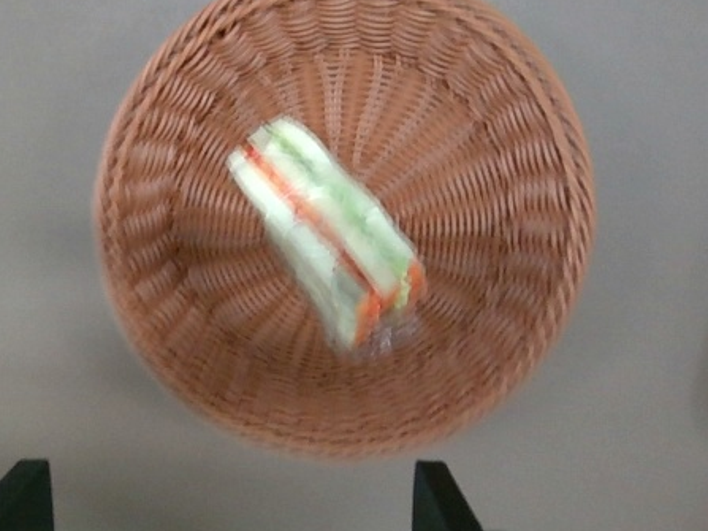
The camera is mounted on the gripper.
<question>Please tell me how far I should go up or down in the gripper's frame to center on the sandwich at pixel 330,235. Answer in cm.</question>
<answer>Move 5cm up.</answer>
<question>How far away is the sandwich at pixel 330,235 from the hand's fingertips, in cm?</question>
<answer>I'd put it at 17cm.</answer>
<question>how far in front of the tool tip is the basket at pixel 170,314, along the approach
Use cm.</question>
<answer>Looks like 24cm.</answer>
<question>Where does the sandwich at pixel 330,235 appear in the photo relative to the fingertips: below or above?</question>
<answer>In the photo, the sandwich at pixel 330,235 is above the fingertips.</answer>
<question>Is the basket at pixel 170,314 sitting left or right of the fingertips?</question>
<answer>Left, that's it.</answer>
